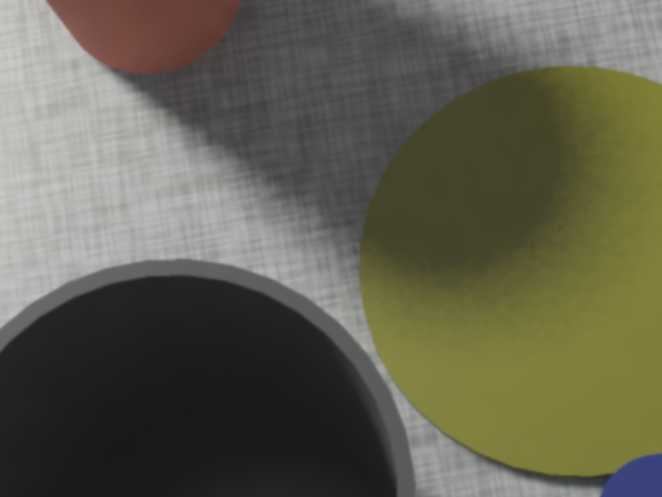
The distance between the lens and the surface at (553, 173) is 17 inches.
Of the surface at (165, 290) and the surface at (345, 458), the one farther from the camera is the surface at (345, 458).
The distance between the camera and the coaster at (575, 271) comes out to 17 inches.
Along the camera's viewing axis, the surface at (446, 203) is 17 inches out.
